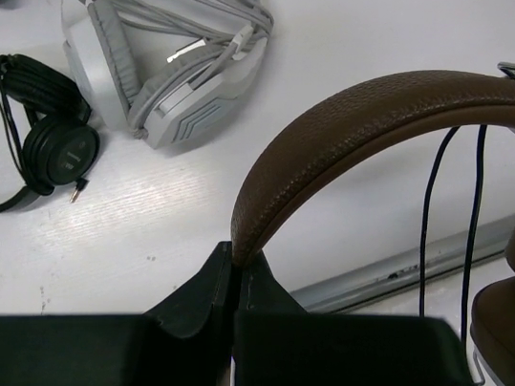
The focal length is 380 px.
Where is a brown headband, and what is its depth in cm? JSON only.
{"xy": [382, 112], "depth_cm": 9.8}
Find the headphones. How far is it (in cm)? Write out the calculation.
Location: (195, 90)
Opposite edges: (69, 63), (260, 63)
Size in the image = 260 - 69 = 191 px
Physical size: about 17.0 cm
Distance from the camera = focal length * physical size / size in the image = 380 * 17.0 / 191 = 33.8 cm
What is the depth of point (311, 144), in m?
0.10
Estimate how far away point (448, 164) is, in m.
0.44
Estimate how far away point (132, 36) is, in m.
0.40
